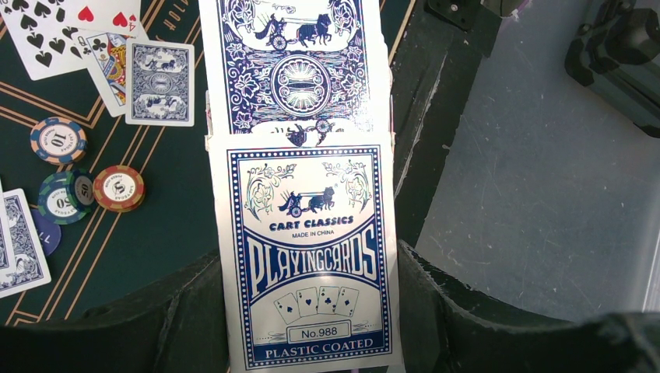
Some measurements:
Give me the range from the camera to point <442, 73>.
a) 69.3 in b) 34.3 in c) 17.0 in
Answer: c
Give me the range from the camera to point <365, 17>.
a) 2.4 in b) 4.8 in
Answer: b
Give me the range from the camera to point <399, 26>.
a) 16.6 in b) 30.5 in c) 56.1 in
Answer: a
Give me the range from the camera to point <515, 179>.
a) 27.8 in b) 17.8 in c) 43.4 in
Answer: b
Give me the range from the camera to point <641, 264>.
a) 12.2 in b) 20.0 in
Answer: b
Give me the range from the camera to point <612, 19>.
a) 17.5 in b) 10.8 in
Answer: a
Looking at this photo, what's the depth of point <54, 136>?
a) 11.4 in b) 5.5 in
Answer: a
